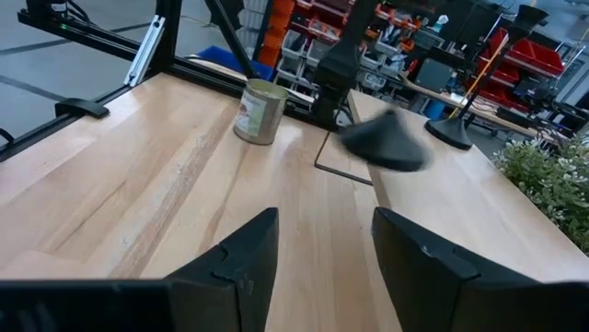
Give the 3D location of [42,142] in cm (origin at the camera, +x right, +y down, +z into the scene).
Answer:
(-30.2, -3.1, 35.3)

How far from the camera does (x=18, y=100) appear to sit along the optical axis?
175.5 centimetres

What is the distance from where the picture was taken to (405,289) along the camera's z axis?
0.081 meters

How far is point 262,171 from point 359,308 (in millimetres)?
235

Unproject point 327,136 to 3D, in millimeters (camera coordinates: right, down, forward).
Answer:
(69, -68, 649)

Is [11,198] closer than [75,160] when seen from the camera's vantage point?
Yes

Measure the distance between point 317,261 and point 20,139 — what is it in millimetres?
374

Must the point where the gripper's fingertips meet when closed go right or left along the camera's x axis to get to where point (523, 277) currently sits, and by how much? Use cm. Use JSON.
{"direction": "right", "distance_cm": 3.5}

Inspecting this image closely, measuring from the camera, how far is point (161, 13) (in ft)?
1.850

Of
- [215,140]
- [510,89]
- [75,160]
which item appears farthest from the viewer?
[510,89]

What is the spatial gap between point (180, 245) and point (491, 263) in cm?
29.0

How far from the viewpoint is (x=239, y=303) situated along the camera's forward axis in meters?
0.061

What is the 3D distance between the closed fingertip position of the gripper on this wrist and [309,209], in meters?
0.313

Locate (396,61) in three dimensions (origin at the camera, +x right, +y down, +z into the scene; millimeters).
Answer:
(707, -750, 2088)

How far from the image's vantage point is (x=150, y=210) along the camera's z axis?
0.324m

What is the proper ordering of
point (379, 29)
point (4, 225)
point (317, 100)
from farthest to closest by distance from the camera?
point (379, 29)
point (317, 100)
point (4, 225)

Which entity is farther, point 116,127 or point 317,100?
point 317,100

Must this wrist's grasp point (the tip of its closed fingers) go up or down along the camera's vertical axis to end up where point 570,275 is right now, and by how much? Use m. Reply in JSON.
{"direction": "down", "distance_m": 0.061}

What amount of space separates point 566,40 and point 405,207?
536.3cm

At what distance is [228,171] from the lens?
0.430m

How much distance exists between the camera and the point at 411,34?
2.015 meters

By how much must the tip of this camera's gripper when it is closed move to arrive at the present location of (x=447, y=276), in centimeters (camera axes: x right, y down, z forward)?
(2.1, 0.4, -4.7)

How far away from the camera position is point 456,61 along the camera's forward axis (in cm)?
205.9

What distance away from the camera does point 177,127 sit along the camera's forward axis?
47.9 cm

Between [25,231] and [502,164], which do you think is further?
[502,164]

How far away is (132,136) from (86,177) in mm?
103

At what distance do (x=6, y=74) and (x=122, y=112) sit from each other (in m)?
2.218
